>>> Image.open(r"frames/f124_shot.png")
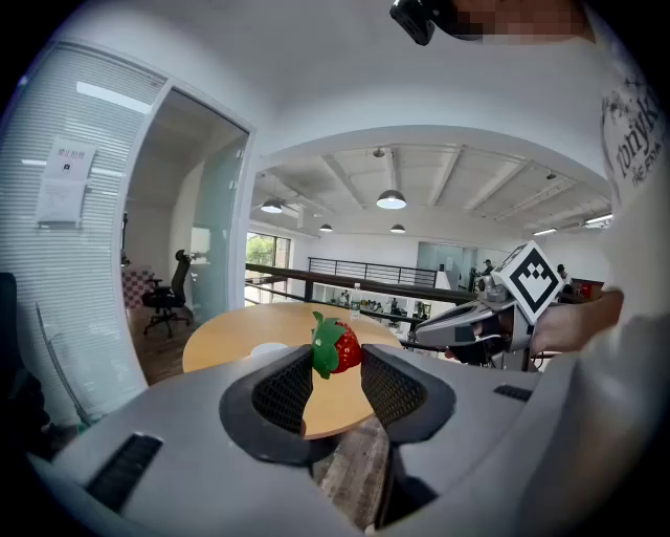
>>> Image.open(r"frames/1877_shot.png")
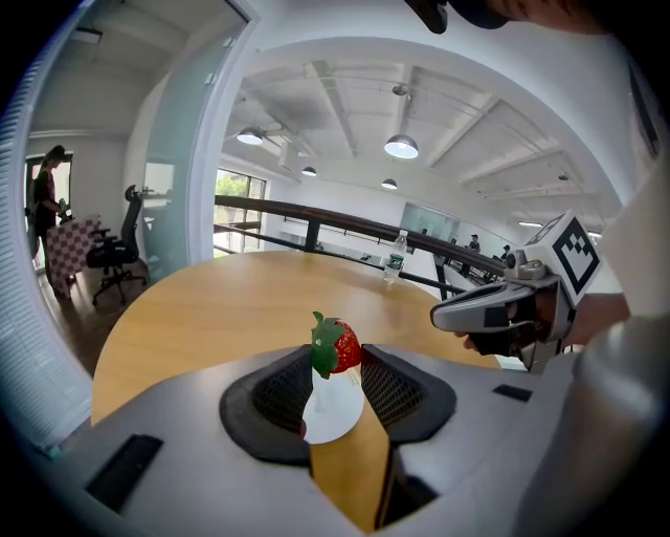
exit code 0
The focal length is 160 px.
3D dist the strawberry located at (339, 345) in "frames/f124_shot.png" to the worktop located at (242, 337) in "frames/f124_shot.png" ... 70.3 centimeters
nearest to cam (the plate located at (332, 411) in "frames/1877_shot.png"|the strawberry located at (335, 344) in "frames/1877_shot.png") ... the strawberry
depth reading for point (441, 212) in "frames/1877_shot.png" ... 530.2 centimeters
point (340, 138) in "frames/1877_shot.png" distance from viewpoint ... 402.9 centimeters
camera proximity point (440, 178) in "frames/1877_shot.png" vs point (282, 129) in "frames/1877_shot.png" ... point (282, 129) in "frames/1877_shot.png"
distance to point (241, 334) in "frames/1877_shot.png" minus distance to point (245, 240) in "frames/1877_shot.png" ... -482.1 centimeters
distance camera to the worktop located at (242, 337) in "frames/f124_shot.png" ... 61.0 centimeters
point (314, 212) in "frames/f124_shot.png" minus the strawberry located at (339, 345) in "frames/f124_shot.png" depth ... 495.2 centimeters
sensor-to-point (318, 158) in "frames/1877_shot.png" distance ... 541.4 centimeters
